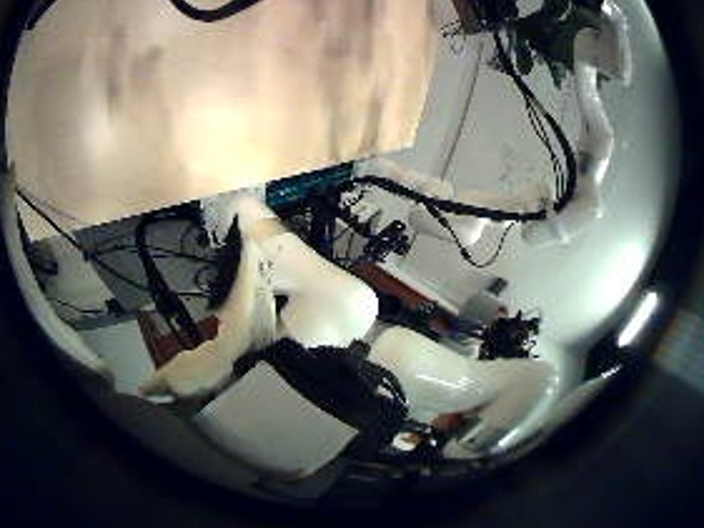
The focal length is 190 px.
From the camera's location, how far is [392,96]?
392mm

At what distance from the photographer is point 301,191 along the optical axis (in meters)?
0.462

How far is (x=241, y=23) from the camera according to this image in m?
0.070

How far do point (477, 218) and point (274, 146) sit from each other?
45.6 centimetres

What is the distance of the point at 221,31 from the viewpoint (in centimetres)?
6.6

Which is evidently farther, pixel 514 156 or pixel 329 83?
pixel 514 156

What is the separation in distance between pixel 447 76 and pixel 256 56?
49.62 inches

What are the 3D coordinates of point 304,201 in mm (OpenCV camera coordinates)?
(-132, -163, 499)

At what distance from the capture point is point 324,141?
33.5cm

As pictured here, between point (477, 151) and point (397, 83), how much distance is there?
88.4 centimetres

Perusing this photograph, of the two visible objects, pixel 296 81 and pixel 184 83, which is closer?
pixel 184 83

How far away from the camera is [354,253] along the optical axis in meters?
1.581

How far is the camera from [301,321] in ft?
0.724

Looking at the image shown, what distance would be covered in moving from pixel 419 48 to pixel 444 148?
81.3 cm

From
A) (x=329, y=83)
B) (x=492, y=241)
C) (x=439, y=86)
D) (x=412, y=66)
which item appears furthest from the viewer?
(x=492, y=241)

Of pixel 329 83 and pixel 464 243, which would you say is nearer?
pixel 329 83

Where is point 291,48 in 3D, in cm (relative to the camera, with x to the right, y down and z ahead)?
(-9.0, -28.9, 13.7)

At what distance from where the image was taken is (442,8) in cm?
18.7

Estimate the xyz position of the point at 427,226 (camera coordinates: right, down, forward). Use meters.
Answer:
(0.193, -0.084, 0.480)

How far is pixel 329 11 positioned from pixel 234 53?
0.625ft

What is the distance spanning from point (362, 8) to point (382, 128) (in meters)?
0.355

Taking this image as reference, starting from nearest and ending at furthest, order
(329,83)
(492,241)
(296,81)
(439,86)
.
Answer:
(296,81) → (329,83) → (439,86) → (492,241)

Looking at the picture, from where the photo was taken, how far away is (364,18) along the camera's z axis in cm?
14.7
